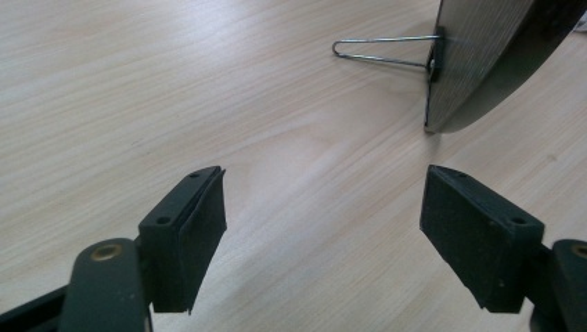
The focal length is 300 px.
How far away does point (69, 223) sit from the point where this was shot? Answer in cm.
The camera is 14.9 cm from point (69, 223).
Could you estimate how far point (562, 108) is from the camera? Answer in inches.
8.6 in from the camera.
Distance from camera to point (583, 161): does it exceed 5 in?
yes
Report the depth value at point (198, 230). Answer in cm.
7.8 cm.
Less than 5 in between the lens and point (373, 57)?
no
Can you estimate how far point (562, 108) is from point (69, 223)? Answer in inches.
~12.7 in
